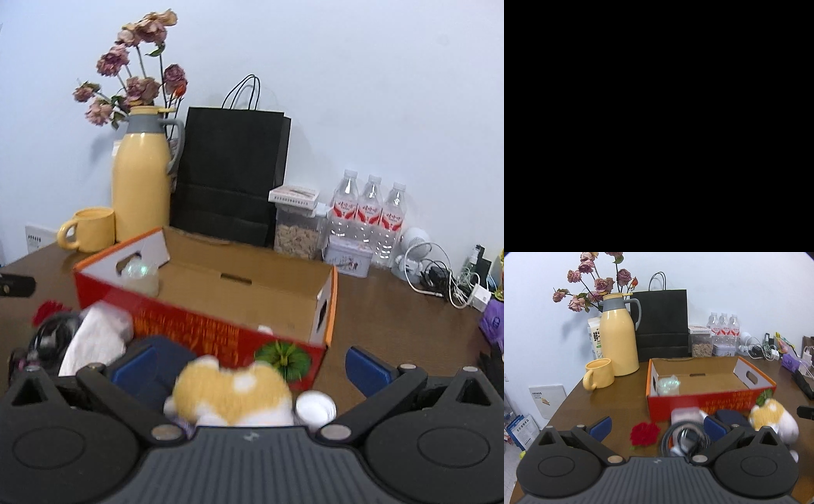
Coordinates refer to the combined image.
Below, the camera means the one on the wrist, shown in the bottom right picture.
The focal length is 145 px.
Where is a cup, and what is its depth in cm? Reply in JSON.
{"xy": [668, 385], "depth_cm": 35.1}
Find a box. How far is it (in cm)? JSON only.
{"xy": [711, 401], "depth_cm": 28.3}
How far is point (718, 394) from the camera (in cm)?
27.5
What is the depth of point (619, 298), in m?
0.445
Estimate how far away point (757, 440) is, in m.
0.067
